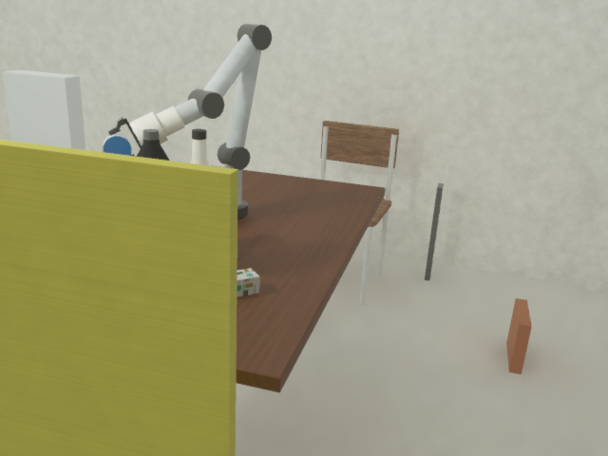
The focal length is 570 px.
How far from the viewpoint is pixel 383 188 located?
1919mm

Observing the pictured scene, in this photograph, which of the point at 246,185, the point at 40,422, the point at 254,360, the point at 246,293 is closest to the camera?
the point at 40,422

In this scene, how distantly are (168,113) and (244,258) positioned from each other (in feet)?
1.248

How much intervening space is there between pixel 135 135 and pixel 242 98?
30.5 cm

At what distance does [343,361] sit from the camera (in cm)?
247.4

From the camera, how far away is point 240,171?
1547 millimetres

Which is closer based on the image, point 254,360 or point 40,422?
point 40,422

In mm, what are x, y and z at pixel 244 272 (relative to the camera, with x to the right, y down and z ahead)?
(-121, 90, 1169)

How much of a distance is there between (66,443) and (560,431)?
75.59 inches

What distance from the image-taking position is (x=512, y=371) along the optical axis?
245.3 centimetres

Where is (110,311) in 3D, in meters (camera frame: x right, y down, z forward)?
(-0.219, 0.094, 0.650)

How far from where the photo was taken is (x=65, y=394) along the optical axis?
28.16 inches

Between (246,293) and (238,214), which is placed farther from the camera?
(238,214)

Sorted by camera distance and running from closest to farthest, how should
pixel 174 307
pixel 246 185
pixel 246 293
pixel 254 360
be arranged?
pixel 174 307
pixel 254 360
pixel 246 293
pixel 246 185

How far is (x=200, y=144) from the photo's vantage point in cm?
118.1

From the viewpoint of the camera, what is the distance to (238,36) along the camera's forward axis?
4.827 feet

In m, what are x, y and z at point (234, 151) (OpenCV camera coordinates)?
(-0.183, -0.200, 1.499)

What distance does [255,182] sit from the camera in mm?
1906

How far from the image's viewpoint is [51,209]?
0.626 m

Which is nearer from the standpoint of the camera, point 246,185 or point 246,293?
point 246,293

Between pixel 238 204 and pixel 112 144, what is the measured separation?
0.413 meters

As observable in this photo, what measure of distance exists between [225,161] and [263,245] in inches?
10.77

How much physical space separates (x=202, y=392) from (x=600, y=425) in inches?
79.99
